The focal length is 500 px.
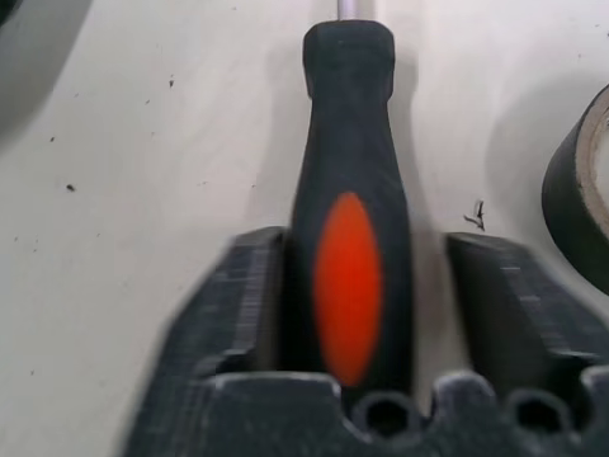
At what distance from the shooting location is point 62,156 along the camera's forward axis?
127 mm

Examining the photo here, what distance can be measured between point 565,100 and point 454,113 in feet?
0.094

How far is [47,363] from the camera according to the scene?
10.9 cm

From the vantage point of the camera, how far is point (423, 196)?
0.116 metres

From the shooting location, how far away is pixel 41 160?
5.01 inches

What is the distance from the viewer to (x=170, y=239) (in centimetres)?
11.7

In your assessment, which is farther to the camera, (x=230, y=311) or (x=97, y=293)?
(x=97, y=293)

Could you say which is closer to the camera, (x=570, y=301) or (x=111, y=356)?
(x=570, y=301)

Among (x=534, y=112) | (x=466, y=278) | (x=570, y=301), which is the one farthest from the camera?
(x=534, y=112)

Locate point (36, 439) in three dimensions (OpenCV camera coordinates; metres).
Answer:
(-0.054, 0.043, 0.103)

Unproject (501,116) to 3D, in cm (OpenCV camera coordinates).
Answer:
(5.0, -2.8, 12.4)

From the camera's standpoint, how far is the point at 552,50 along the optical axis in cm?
13.0

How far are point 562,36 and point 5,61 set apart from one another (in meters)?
0.151

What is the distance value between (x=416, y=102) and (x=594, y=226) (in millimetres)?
54

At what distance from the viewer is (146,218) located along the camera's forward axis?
0.393 feet

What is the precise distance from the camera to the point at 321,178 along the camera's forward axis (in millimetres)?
107

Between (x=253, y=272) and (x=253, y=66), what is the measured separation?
72 mm

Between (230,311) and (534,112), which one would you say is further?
(534,112)

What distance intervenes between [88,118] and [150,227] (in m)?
0.036

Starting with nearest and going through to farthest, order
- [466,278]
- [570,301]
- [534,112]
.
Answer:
[570,301], [466,278], [534,112]

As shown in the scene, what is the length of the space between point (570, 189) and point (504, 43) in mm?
54

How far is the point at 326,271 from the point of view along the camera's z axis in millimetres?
95

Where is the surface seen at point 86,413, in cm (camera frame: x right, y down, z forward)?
(-4.5, 3.8, 10.4)
